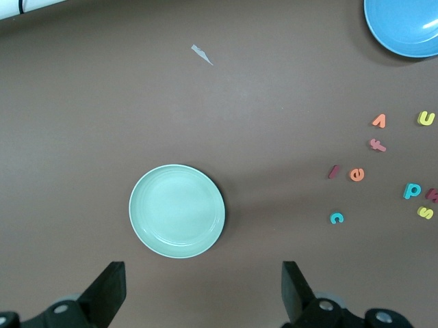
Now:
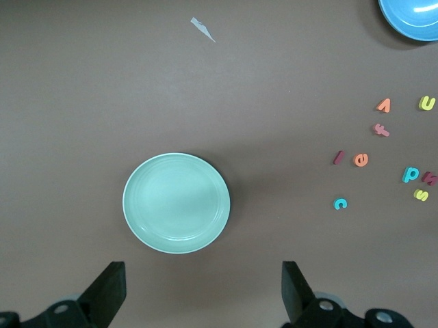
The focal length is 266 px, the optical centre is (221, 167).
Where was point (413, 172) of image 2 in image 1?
[415, 188]
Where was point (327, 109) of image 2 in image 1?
[320, 125]
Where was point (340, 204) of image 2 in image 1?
[336, 219]
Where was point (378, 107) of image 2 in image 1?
[373, 122]
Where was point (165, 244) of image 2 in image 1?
[166, 248]
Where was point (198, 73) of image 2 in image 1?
[198, 93]
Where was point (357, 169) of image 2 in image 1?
[353, 183]
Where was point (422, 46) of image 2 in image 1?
[417, 62]
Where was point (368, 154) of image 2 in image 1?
[364, 168]
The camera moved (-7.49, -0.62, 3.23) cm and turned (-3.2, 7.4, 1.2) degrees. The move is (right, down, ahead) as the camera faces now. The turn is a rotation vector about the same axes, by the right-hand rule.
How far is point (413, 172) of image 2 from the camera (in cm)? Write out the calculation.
In image 1: (415, 188)
Lens distortion: small
Without the rotation = (415, 188) rotated by (3.2, -7.4, -1.2) degrees = (366, 169)
Shift in x = 366 - 413 = -47 px
Pixels from centre = 366 - 221 = 145 px
Depth = (focal length × move right - pixels from centre × move ahead) / shift = (266 × (-7.49) - 145 × 3.23) / (-47) = (-1992.34 - 468.35) / (-47) = -2460.69 / (-47) = 52.4 cm
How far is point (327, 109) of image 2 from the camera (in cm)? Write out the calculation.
In image 1: (320, 125)
Lens distortion: small
Without the rotation = (320, 125) rotated by (3.2, -7.4, -1.2) degrees = (282, 110)
Shift in x = 282 - 327 = -45 px
Pixels from centre = 282 - 221 = 61 px
Depth = (focal length × move right - pixels from centre × move ahead) / shift = (266 × (-7.49) - 61 × 3.23) / (-45) = (-1992.34 - 197.03) / (-45) = -2189.37 / (-45) = 48.7 cm
